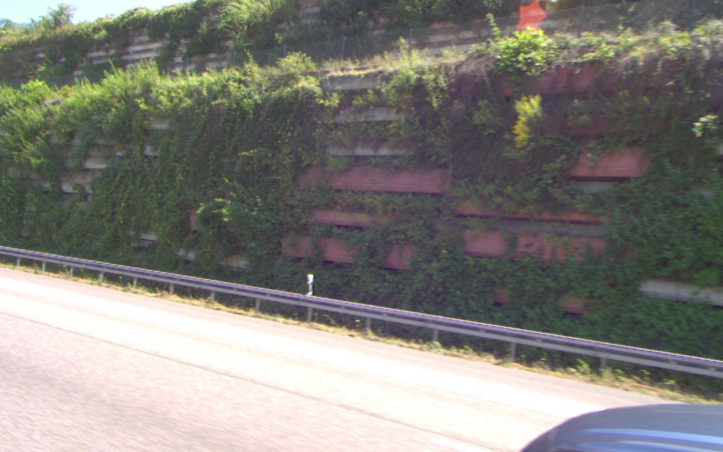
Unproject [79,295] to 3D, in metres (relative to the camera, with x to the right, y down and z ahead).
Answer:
(-8.09, 1.93, 16.66)

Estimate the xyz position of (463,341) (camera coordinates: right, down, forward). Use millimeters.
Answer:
(2752, 2990, 15107)

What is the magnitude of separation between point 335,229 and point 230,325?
693cm

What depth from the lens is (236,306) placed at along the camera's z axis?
19.7 m

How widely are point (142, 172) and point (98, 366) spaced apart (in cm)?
2060

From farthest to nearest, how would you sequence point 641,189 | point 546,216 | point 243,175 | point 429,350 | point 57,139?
point 57,139 > point 243,175 > point 546,216 > point 641,189 > point 429,350

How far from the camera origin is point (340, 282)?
18889 mm

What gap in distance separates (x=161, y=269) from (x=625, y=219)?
17.6 metres

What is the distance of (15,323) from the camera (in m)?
9.79

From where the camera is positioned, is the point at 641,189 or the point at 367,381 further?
the point at 641,189

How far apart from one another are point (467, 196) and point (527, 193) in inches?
75.4

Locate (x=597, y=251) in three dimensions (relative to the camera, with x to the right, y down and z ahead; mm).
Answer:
(6331, 647, 15088)

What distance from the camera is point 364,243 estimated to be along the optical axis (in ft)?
60.4

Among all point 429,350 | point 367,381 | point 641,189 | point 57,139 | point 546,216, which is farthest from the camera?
point 57,139

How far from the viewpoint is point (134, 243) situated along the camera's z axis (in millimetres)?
25498

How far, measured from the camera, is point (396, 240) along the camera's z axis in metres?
18.6

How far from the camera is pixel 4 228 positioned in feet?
103

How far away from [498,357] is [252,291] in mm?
7401

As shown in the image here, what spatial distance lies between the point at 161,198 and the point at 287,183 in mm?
6798

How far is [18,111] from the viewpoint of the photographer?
31.6 m

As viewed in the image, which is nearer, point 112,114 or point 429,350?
point 429,350

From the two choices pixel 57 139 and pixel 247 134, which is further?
pixel 57 139

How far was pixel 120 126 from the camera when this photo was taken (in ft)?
91.6
